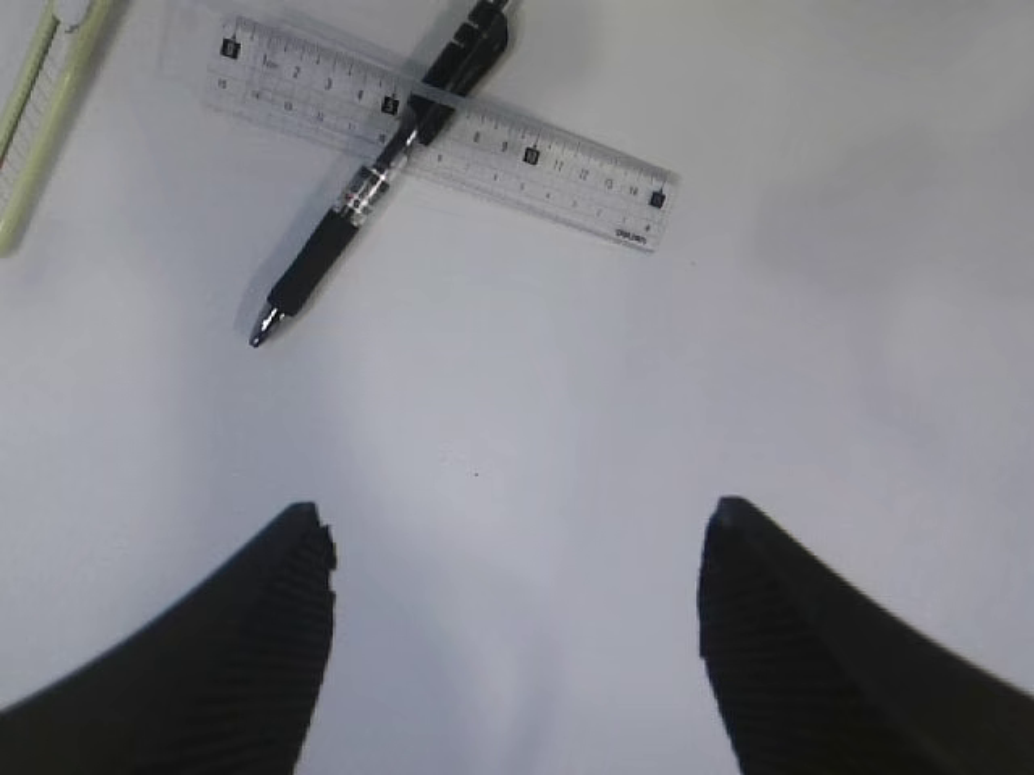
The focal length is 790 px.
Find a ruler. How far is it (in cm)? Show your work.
Position in the image: (296, 81)
Edge pixels: (207, 52), (671, 206)
Size in pixels = sqrt((671 - 207)^2 + (206 - 52)^2) = 489 px
True size: about 16.1 cm
Distance from the camera = focal length * true size / size in pixels = 790 * 16.1 / 489 = 26.0 cm
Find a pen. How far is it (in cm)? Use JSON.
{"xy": [475, 49], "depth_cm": 26.1}
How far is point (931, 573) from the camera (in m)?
0.334
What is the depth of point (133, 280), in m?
0.269
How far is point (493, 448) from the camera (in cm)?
29.8
